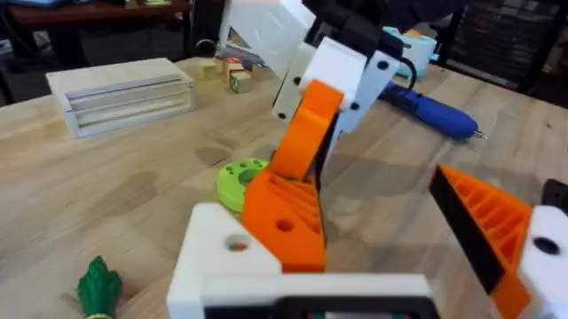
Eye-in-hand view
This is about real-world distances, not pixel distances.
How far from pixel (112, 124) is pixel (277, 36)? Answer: 12.7 inches.
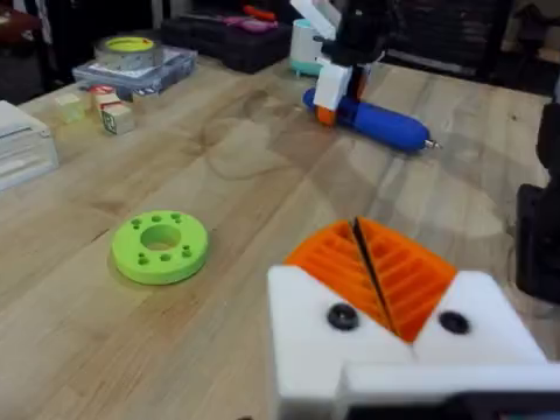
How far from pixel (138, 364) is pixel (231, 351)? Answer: 2.8 inches.
